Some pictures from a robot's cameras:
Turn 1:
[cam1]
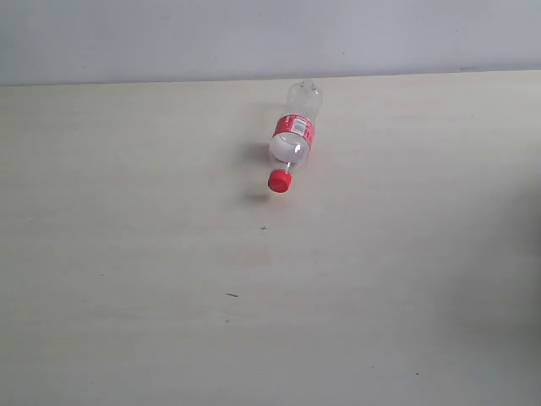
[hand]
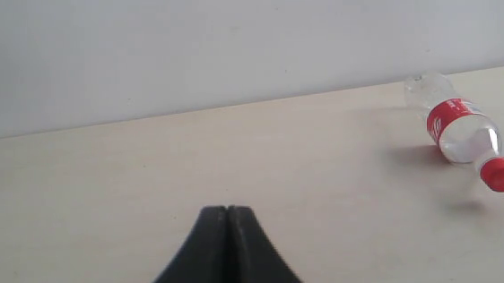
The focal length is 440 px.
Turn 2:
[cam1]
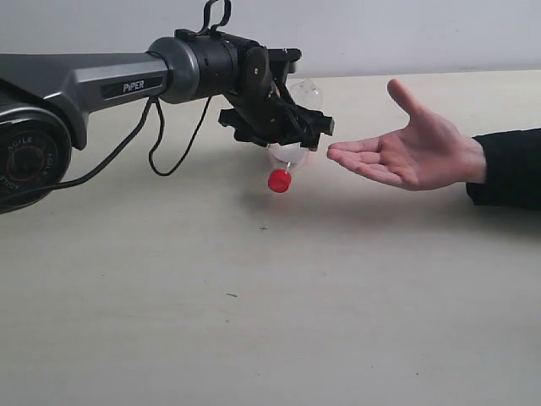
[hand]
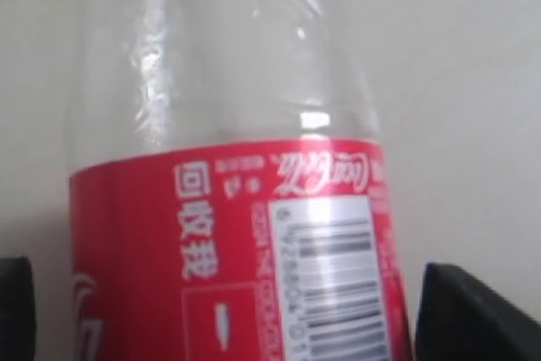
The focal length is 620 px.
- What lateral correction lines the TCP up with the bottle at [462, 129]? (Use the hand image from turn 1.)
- Right 0.254 metres
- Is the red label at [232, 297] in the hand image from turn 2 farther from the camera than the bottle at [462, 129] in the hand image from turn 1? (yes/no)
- No
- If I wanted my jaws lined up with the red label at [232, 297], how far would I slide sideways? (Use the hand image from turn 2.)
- Left 0.001 metres
